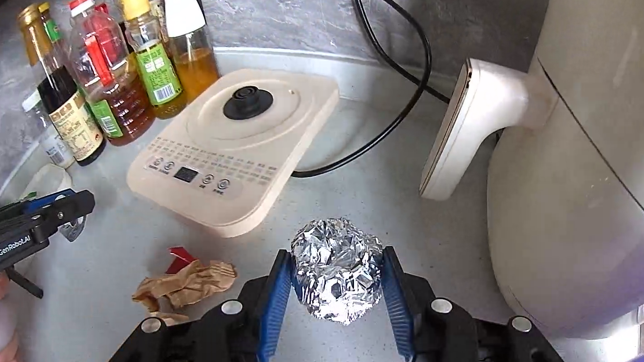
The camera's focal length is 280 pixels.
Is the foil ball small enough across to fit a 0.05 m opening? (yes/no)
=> Yes.
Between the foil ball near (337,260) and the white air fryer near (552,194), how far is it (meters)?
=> Roughly 0.116 m.
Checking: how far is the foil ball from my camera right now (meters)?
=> Roughly 0.106 m.
